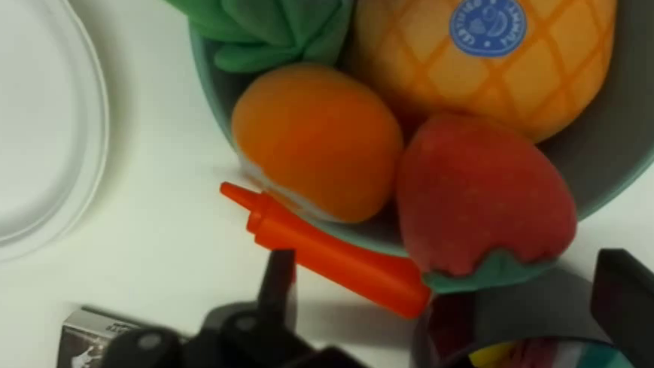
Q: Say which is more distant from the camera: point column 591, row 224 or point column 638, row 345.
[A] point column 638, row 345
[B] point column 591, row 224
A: [B]
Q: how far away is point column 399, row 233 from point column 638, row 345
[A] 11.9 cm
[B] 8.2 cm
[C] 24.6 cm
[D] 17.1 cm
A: [B]
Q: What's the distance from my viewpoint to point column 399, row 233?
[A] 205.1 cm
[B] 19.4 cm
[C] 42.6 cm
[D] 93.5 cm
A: [B]
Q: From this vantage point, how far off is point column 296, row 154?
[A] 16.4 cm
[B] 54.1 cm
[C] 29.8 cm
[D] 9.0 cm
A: [A]
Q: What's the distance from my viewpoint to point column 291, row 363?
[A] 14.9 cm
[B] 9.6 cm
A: [B]
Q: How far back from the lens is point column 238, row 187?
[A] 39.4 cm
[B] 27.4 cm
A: [B]
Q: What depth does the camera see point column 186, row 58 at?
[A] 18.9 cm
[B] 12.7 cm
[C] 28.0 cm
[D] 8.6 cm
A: [C]
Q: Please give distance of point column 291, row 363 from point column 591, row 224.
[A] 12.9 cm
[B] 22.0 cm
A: [B]
